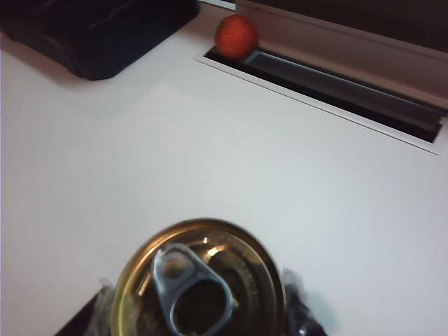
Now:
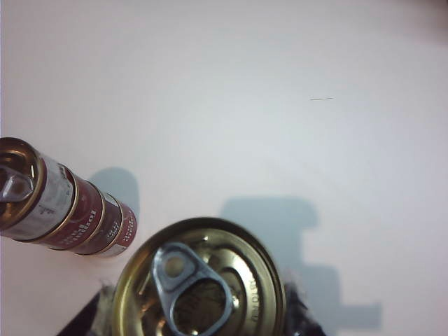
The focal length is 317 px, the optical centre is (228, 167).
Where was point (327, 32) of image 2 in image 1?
out of view
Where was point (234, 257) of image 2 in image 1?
moved
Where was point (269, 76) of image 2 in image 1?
[416, 231]
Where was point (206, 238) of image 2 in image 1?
moved
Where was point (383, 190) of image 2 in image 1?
out of view
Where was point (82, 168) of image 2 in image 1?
hidden
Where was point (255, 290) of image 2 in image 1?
moved
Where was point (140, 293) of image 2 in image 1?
on the gripper
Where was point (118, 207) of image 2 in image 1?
out of view
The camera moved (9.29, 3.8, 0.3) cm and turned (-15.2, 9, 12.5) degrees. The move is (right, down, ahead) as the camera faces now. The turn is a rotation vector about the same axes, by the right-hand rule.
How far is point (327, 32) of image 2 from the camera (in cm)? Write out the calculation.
Same point in image 1: out of view, so can't triangulate
Depth by eye ≈ 36.5 cm
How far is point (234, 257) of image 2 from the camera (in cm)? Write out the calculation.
Same point in image 1: it moved, so can't triangulate
Depth by eye ≈ 9.9 cm
